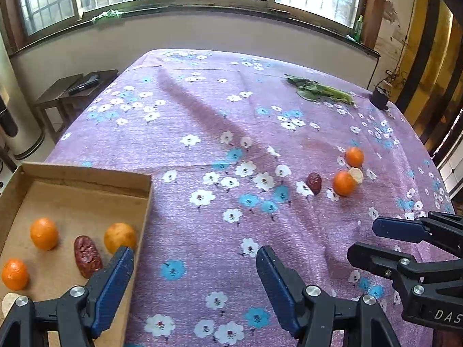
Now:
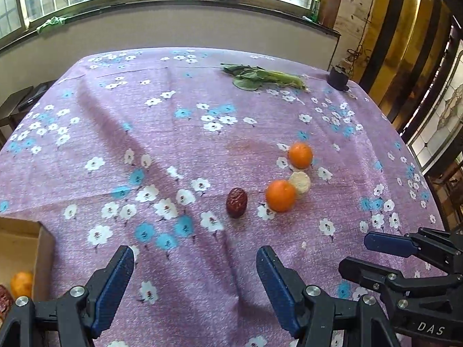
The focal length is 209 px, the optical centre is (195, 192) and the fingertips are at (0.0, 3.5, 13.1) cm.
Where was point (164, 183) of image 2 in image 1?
[264, 160]
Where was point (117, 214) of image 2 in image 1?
[218, 181]
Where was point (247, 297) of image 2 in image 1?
[328, 251]
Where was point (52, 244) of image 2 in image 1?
[154, 201]
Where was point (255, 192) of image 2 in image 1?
[324, 179]
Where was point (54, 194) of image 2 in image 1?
[149, 160]
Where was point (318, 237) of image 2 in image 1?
[368, 220]
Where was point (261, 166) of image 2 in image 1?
[326, 161]
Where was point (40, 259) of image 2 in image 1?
[149, 210]
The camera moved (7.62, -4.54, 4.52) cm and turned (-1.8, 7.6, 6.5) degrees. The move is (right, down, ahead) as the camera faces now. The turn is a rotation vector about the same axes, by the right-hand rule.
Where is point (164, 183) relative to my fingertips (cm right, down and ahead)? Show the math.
Match in image 1: (264, 160)
Lens distortion: small
Corrected for the turn = (264, 160) rotated by (1.8, -7.6, -6.5) degrees = (230, 149)
Parallax in x = 230 − 164 = 66 px
Pixels from centre = 230 − 195 = 35 px
Depth = (focal length × move right − pixels from centre × move ahead) ÷ parallax = (209 × 7.62 − 35 × 4.52) ÷ 66 = (1592.58 − 158.2) ÷ 66 = 1434.38 ÷ 66 = 21.7 cm
Right of the camera = (x − centre x) × depth ÷ focal length = (164 − 195) × 21.7 ÷ 209 = -3.2 cm
Down from the camera = (y − centre y) × depth ÷ focal length = (183 − 192) × 21.7 ÷ 209 = -0.9 cm
Offset = (right, down, depth) − fingertips = (-3.2, -0.9, 21.7) − (0.0, 3.5, 13.1) = (-3.2, -4.4, 8.6) cm
Between the fingers? no
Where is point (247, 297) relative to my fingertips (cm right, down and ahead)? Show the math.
Match in image 1: (328, 251)
Lens distortion: large, but it has little effect on this depth
Corrected for the turn = (328, 251) rotated by (1.8, -7.6, -6.5) degrees = (296, 227)
Parallax in y = 227 − 297 = -70 px
Pixels from centre = 227 − 192 = 35 px
Depth = (focal length × move down − pixels from centre × move ahead) ÷ parallax = (209 × (-4.54) − 35 × 4.52) ÷ (-70) = (-948.86 − 158.2) ÷ (-70) = -1107.06 ÷ (-70) = 15.8 cm
Right of the camera ≈ 4.4 cm
Down from the camera ≈ 8.9 cm
Offset = (right, down, depth) − fingertips = (4.4, 8.9, 15.8) − (0.0, 3.5, 13.1) = (4.4, 5.4, 2.7) cm
Between the fingers? no
